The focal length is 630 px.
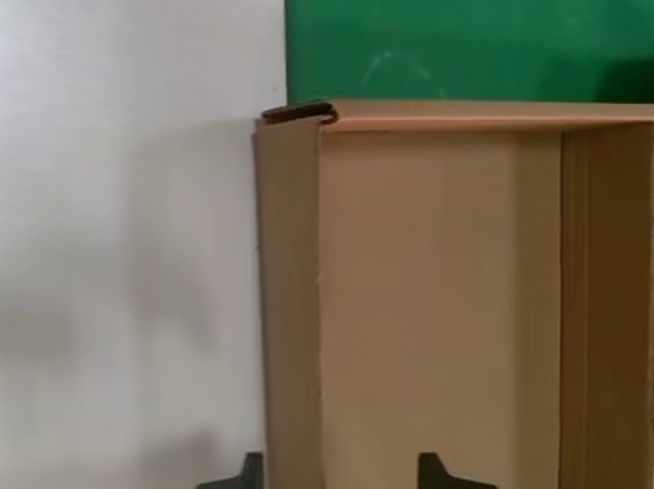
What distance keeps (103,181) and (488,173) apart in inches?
7.24

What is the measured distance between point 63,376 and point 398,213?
155mm

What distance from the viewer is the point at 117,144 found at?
0.22 m

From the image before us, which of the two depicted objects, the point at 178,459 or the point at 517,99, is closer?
the point at 178,459

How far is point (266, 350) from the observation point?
257 millimetres

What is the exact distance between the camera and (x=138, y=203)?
22.7cm

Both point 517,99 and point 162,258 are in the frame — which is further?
point 517,99

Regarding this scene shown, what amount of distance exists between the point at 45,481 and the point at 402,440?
158 mm

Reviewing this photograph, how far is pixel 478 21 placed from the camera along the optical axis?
301 mm

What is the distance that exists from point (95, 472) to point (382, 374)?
13.0 cm

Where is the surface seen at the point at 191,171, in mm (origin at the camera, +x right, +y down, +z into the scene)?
(-52, -28, 236)

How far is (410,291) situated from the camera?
29.3 centimetres

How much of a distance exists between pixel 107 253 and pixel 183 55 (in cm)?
7.8

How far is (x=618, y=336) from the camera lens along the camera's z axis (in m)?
0.32

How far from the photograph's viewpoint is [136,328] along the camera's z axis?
232 millimetres

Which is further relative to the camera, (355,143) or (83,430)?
(355,143)

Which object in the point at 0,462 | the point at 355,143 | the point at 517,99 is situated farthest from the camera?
the point at 517,99

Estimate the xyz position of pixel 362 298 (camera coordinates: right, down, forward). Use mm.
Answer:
(15, 24, 279)

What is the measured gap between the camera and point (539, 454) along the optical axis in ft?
1.16

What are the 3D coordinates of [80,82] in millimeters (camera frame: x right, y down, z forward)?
(-85, -56, 213)

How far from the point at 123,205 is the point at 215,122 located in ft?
0.15

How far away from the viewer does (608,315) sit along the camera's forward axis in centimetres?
32.5

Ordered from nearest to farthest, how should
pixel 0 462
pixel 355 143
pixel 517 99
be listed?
1. pixel 0 462
2. pixel 355 143
3. pixel 517 99
